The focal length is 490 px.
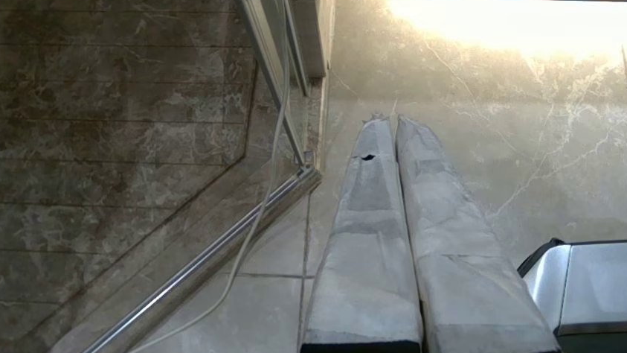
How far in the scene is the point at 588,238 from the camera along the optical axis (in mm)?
787

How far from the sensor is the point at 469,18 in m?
0.94

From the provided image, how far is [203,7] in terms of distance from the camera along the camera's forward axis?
979mm

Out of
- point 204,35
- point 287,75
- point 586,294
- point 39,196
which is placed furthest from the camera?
point 204,35

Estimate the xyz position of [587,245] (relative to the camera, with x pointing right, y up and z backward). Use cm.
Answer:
(31.5, -8.0, -54.2)

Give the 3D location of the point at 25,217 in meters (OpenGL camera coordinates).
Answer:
(-0.477, -0.067, -0.834)

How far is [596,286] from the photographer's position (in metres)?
0.53

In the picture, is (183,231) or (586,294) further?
(183,231)

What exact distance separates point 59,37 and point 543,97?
93.8 centimetres

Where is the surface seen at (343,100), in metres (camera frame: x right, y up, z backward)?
(0.054, 0.143, -0.906)

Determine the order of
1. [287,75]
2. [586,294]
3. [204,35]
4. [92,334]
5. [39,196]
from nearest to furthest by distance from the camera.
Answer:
[586,294]
[287,75]
[92,334]
[39,196]
[204,35]

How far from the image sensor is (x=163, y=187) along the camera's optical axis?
2.767 ft

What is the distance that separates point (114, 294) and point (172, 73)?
16.06 inches

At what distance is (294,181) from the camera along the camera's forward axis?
81.4cm

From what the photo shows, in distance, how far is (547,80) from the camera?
0.89m

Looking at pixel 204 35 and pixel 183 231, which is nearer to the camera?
pixel 183 231

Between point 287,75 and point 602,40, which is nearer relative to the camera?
point 287,75

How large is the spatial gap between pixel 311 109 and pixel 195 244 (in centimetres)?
29.9

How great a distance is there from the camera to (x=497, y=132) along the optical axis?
860 millimetres

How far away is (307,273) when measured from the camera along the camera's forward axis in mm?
797

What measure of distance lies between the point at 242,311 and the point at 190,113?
1.198ft

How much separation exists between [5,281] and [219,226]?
0.34m

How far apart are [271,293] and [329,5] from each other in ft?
1.60
